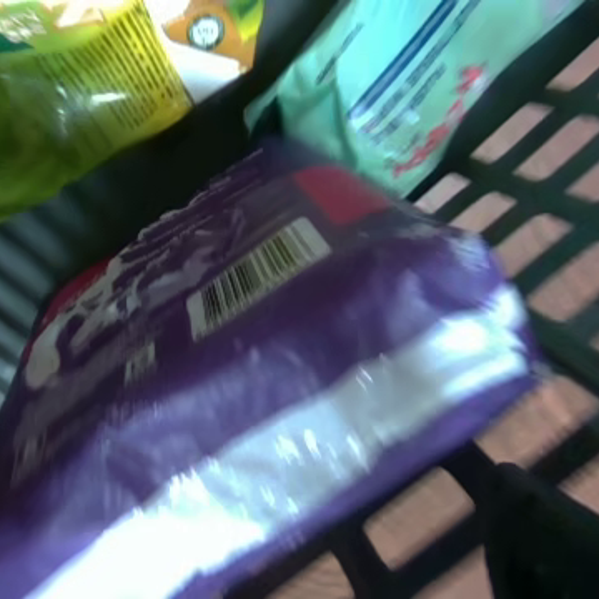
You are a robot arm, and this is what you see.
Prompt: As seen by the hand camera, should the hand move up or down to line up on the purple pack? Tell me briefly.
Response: Needs to go up.

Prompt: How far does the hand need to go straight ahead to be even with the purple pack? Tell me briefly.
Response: 1.4 centimeters more.

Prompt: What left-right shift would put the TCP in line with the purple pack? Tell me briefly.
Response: About 1.0 centimeters to the right, I think.

